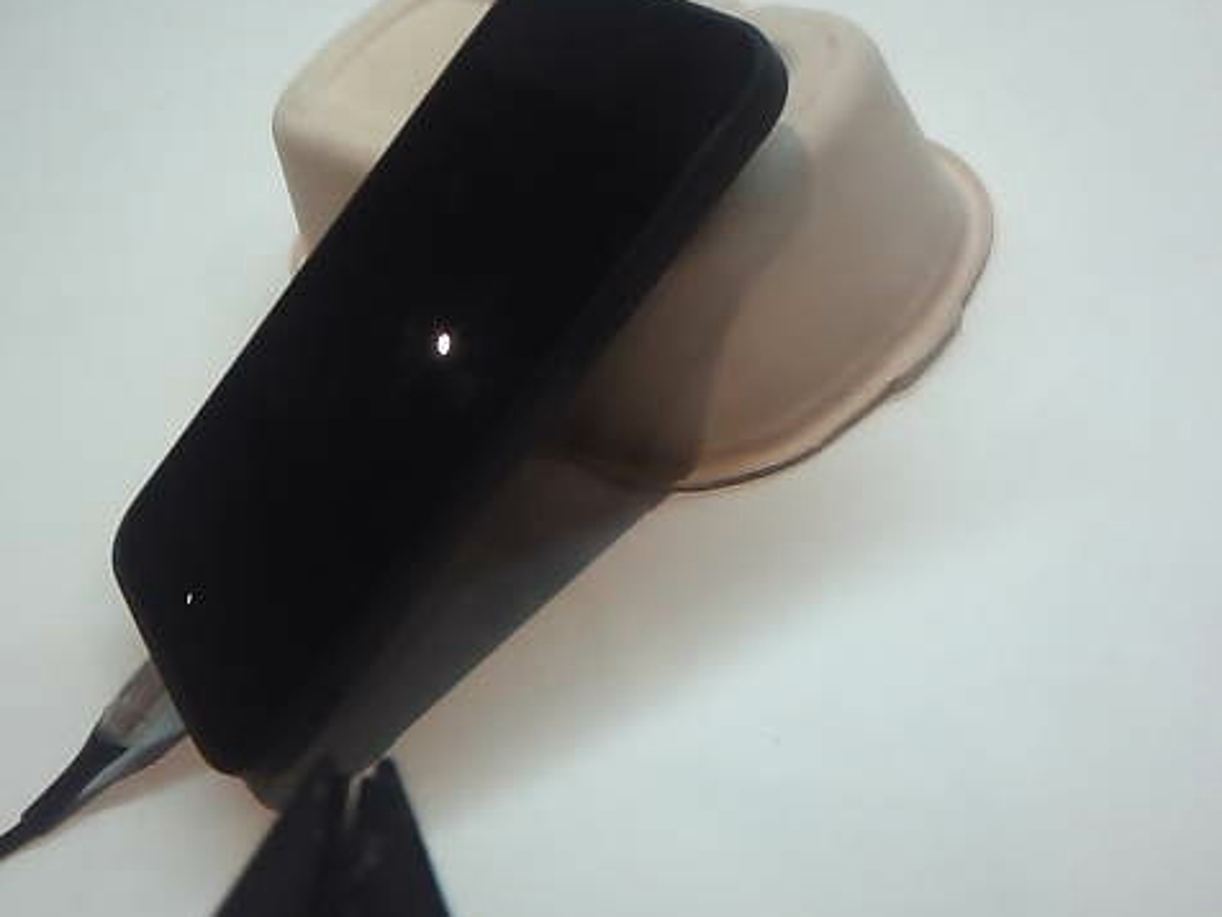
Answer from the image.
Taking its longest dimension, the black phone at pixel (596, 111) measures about 16 cm.
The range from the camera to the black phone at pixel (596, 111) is 22 cm.
